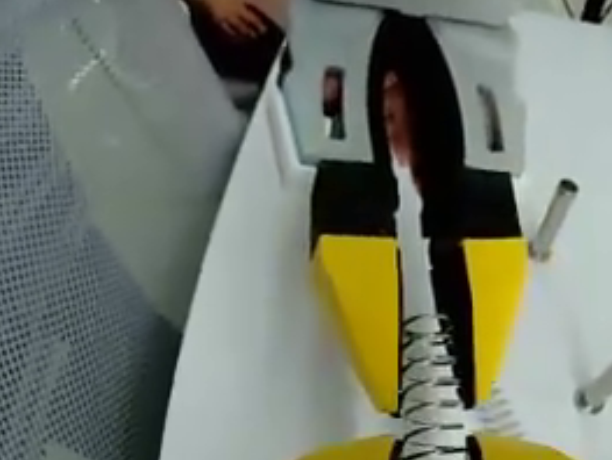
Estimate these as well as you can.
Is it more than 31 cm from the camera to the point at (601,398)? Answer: No.
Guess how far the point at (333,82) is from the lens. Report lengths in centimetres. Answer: 14.8
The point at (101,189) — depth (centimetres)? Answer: 24.4
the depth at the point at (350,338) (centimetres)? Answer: 12.6
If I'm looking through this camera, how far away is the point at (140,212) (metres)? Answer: 0.269
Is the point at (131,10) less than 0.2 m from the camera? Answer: No.
